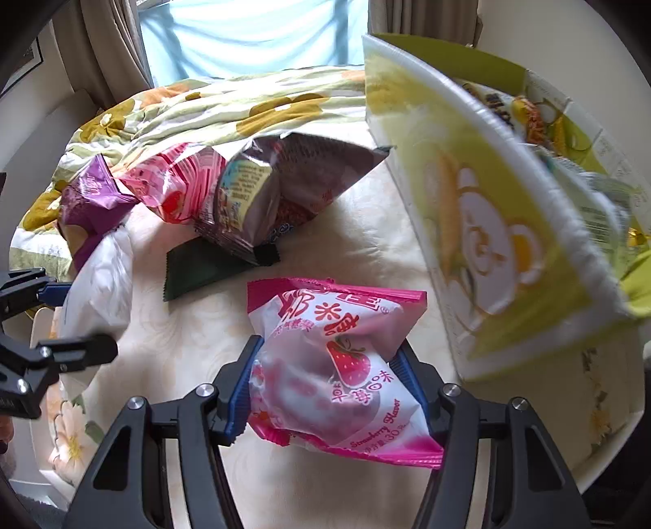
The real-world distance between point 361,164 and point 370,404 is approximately 128 millimeters.
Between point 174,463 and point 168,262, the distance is 161 millimeters.
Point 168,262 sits 183 millimeters from the camera.
